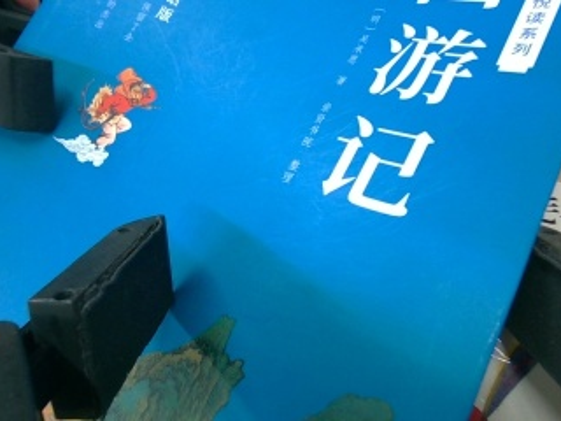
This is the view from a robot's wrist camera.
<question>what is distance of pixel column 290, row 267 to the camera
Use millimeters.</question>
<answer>90 mm.</answer>
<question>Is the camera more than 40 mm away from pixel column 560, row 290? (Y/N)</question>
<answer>Y.</answer>
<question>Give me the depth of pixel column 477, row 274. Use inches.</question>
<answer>2.8 in.</answer>
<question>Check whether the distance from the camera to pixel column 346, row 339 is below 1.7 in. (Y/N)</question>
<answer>N.</answer>
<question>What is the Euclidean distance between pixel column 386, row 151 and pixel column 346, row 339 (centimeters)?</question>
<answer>4.5 cm.</answer>
